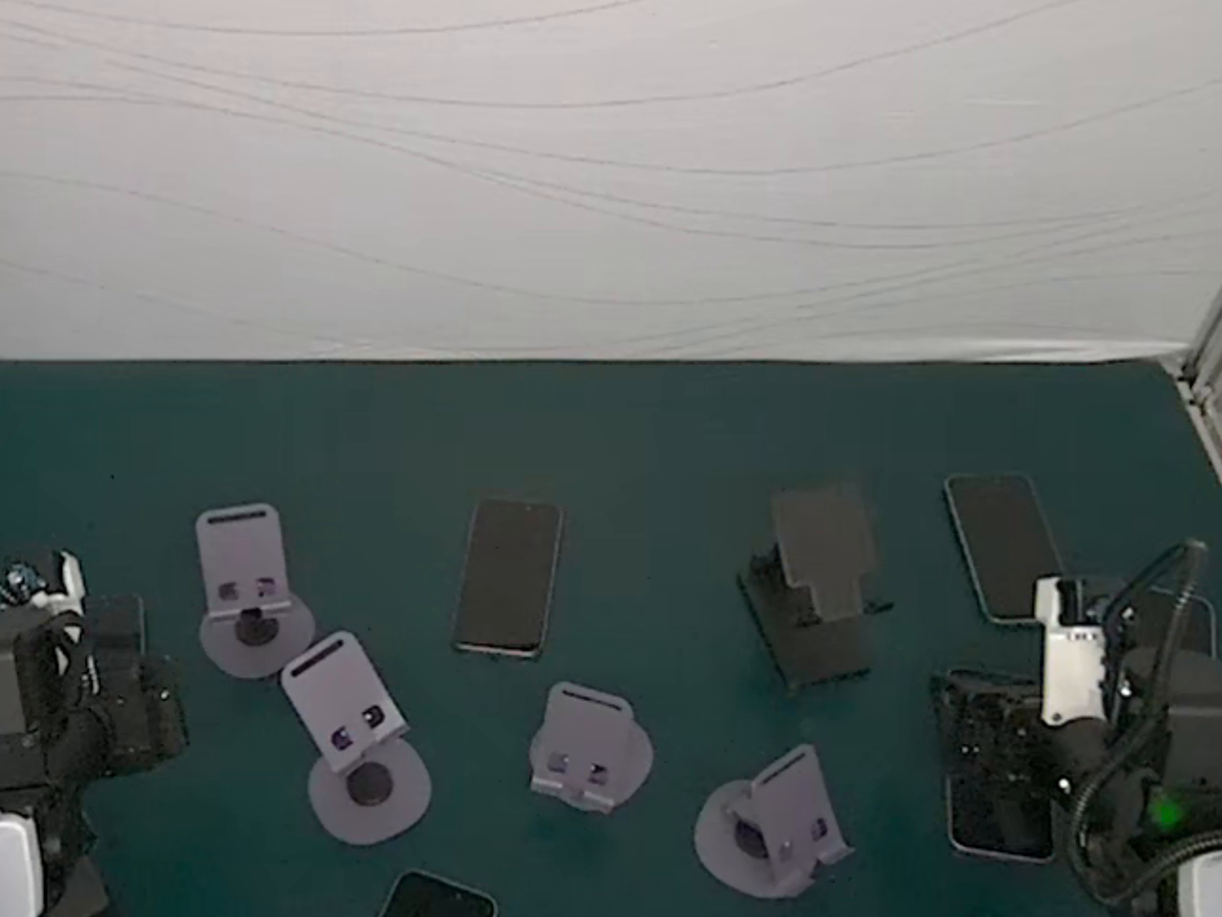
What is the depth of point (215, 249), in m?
1.159
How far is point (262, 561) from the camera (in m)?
1.000
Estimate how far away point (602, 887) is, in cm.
93.5
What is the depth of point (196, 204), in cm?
114.2
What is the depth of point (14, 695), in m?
0.718
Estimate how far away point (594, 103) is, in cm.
106.4
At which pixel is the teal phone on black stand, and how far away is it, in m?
(128, 693), 0.846 m
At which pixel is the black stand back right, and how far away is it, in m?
(811, 606), 0.992 m
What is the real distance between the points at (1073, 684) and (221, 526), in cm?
57.7
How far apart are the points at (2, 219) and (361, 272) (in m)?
0.295
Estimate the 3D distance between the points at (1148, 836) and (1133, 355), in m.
0.652
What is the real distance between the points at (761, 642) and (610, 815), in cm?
19.7
